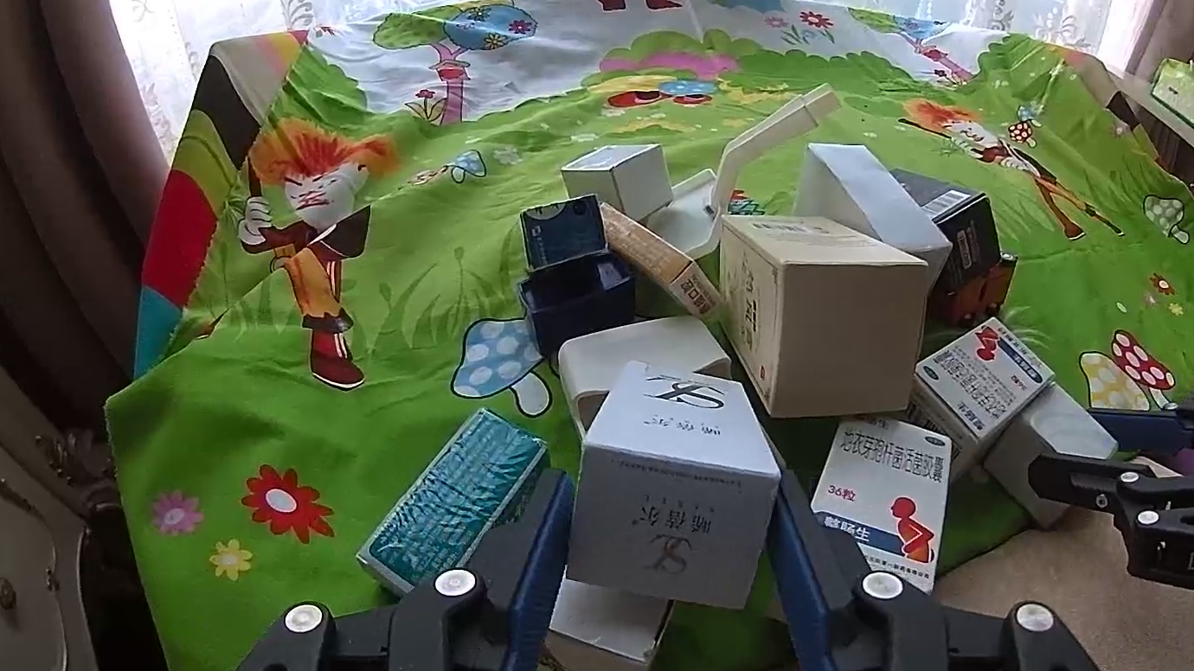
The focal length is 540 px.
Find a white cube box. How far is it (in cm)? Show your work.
Location: (677, 468)
Endpoints: (580, 467), (772, 504)
Apparent span = √((772 − 580)² + (504 − 467)²) = 196 px
Real span ≈ 3.9 cm
Distance = focal length × real span ÷ apparent span = 540 × 3.9 ÷ 196 = 10.7 cm
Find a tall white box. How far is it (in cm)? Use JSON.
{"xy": [600, 647], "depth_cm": 10.9}
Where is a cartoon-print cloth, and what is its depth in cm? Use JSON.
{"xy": [330, 311], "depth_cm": 23.5}
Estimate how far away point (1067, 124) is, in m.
0.445
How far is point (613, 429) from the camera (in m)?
0.113
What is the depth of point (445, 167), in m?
0.335
